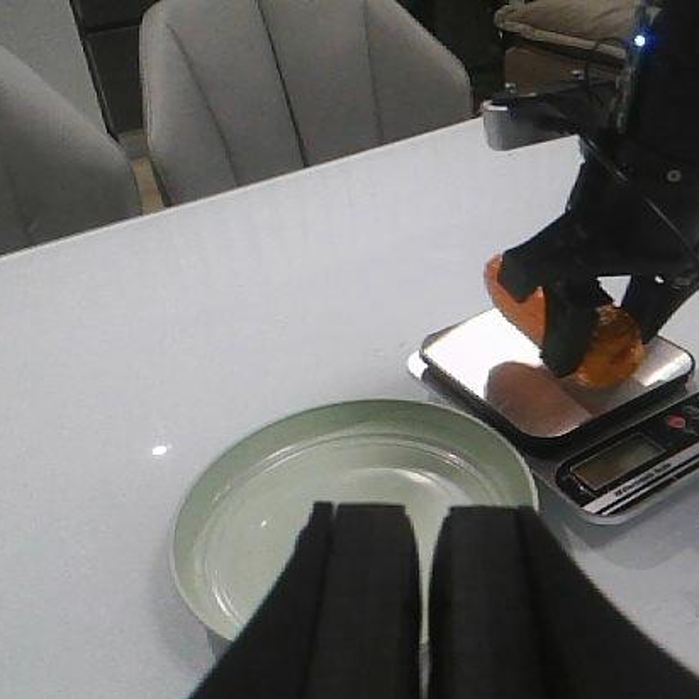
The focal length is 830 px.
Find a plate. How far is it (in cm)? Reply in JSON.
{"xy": [430, 458], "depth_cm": 50.8}
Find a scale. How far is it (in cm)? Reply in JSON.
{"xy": [618, 448], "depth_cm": 48.1}
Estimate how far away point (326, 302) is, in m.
0.70
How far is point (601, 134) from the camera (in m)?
0.39
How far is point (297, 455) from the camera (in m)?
0.52
